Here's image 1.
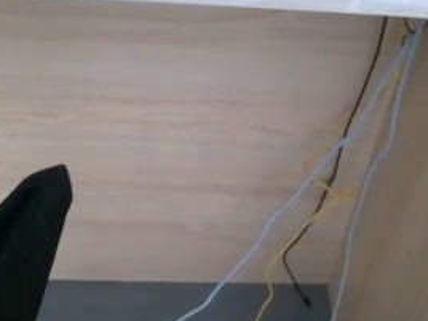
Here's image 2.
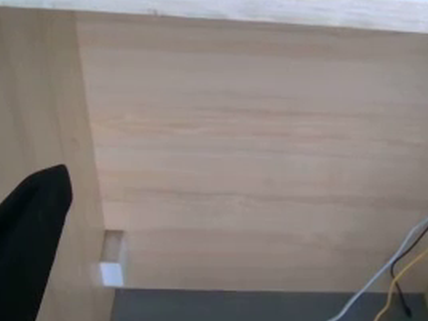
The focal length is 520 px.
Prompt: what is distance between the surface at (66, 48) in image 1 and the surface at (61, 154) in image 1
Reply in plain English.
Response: ~204 millimetres

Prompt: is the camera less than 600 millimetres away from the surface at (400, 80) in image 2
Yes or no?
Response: No.

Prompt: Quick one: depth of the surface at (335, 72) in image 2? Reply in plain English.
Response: 770 millimetres or so.

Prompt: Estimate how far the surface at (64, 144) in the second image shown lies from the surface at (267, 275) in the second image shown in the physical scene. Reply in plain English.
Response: Estimated: 578 millimetres.

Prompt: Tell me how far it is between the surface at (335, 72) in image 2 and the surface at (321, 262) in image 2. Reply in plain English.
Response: Roughly 452 millimetres.

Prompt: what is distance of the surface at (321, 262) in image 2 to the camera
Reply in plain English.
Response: It's about 1068 millimetres away.

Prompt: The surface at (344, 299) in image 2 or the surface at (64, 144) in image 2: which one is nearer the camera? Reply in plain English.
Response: Pretty sure it's the surface at (64, 144) in image 2.

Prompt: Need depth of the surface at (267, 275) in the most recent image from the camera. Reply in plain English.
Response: 1094 millimetres.

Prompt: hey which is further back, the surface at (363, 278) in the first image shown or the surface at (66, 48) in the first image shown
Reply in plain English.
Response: The surface at (363, 278) in the first image shown is farther.

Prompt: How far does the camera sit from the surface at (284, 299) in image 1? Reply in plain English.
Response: It's roughly 1125 millimetres from the lens.

